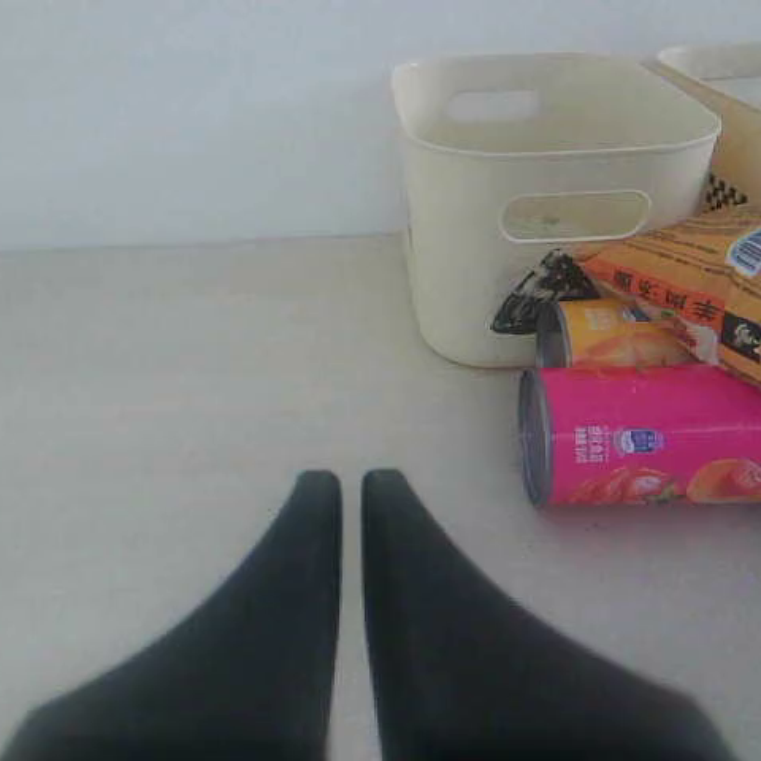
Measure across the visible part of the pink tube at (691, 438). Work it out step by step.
True size ≈ 6.3 cm
Edges: (690, 365), (692, 503)
Size in pixels = √((692 - 690)² + (503 - 365)²) = 138 px
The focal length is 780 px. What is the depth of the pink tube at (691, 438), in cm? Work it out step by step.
Depth = focal length · true size / size in pixels = 780 · 6.3 / 138 = 35.6 cm
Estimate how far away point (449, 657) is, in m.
0.065
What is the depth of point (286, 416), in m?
0.460
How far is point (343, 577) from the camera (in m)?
0.102
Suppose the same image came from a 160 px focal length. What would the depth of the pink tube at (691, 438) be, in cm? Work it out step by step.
Depth = focal length · true size / size in pixels = 160 · 6.3 / 138 = 7.3 cm
